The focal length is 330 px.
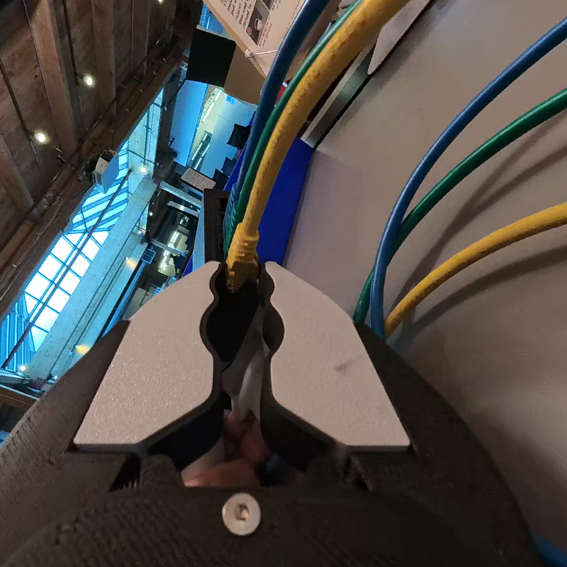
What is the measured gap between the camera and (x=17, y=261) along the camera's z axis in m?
4.413

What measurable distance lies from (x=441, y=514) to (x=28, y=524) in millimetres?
67

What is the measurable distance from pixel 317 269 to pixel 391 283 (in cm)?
11.5

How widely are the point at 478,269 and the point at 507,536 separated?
106 mm

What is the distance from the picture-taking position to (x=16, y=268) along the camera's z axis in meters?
4.404

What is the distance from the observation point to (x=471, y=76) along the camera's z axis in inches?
8.48

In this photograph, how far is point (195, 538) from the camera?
0.150ft

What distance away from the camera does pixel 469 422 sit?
4.56 inches

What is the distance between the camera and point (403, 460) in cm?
6.5

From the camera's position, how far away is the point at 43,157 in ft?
14.677

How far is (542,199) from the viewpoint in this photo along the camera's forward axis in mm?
133

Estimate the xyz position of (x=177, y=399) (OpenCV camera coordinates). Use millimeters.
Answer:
(-24, 26, 69)

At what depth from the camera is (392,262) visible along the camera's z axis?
0.197 metres

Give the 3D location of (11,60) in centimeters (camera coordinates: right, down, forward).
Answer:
(-299.4, -243.0, 320.5)

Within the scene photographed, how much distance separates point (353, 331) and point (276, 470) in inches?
5.67

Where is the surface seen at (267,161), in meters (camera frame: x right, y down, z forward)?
(-0.006, -0.037, 0.100)

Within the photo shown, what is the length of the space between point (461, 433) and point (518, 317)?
65 mm
